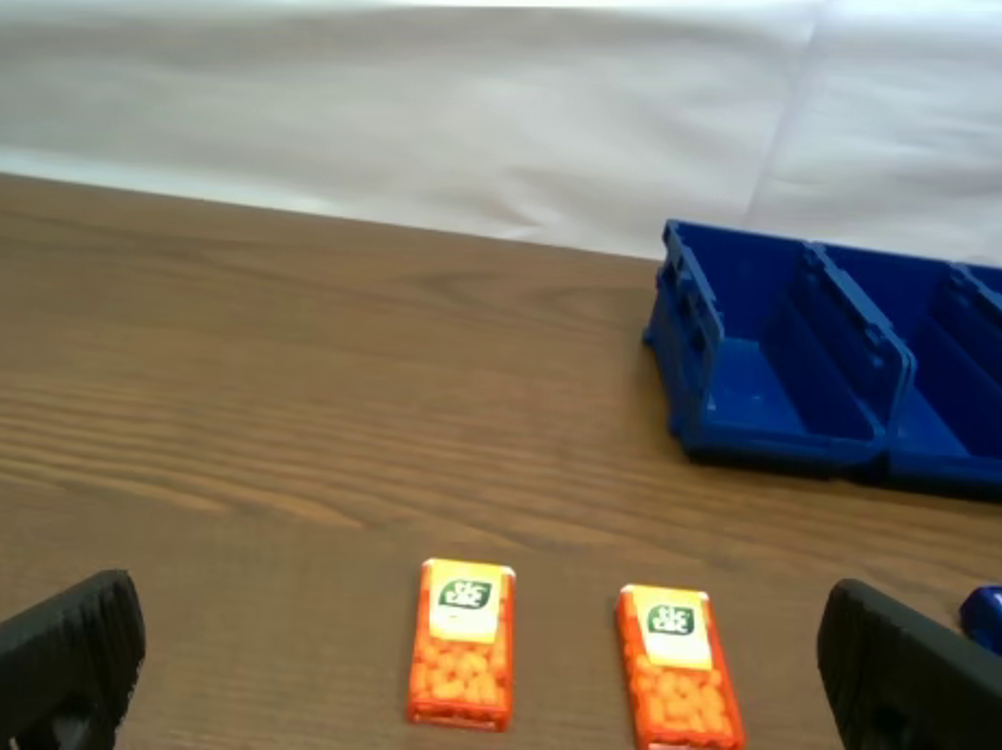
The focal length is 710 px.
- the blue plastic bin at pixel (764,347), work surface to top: 8 cm
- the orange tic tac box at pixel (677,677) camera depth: 26 cm
